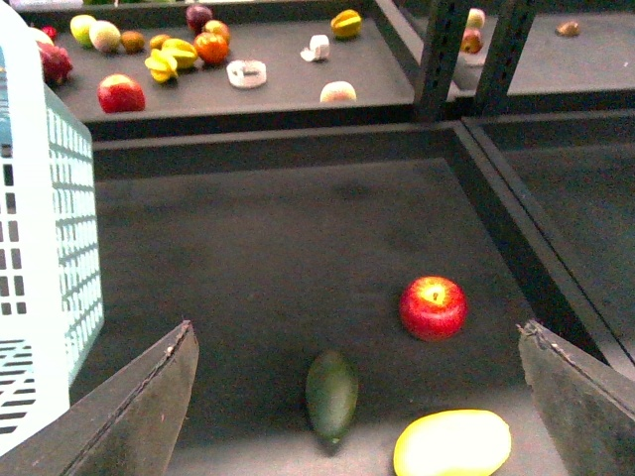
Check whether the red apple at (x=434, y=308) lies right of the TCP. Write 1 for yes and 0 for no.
1
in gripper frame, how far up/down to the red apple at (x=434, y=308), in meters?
The TCP, moving up or down in the tool frame to center on the red apple at (x=434, y=308), needs to go 0.235 m down.
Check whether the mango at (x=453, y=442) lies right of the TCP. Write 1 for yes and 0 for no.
1
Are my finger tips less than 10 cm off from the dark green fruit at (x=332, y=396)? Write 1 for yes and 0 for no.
0
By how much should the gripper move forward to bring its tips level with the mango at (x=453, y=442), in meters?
Around 0.155 m to go.
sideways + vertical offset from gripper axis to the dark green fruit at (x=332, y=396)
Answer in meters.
The gripper should go 0.007 m right and 0.272 m down.
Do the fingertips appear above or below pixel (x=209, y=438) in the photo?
In the photo, the fingertips are above pixel (x=209, y=438).
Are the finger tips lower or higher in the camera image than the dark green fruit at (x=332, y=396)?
The finger tips are higher in the camera image.
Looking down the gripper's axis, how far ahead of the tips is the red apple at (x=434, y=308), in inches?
11.5 in or so.
